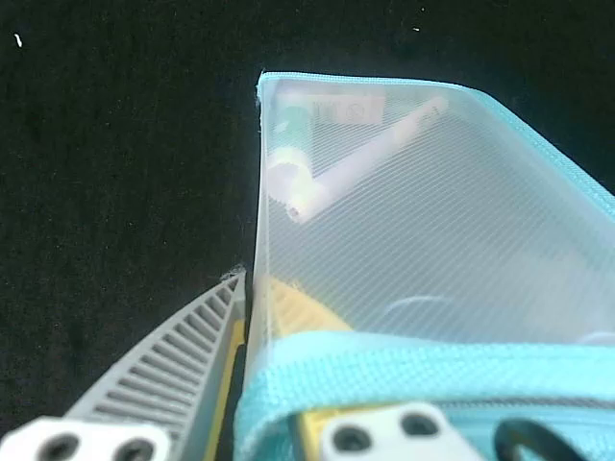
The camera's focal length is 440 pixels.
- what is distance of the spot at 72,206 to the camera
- 25.7 cm
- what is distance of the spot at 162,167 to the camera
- 25.9 cm
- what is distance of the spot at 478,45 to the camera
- 26.5 cm
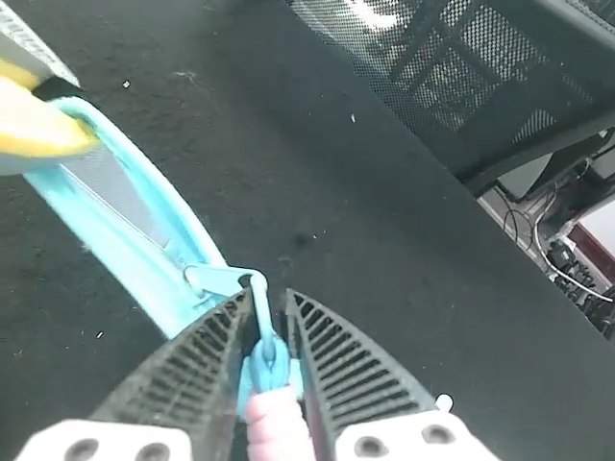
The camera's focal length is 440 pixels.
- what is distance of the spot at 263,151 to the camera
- 41.1 cm
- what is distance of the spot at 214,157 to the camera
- 39.1 cm
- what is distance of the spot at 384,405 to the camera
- 8.7 cm
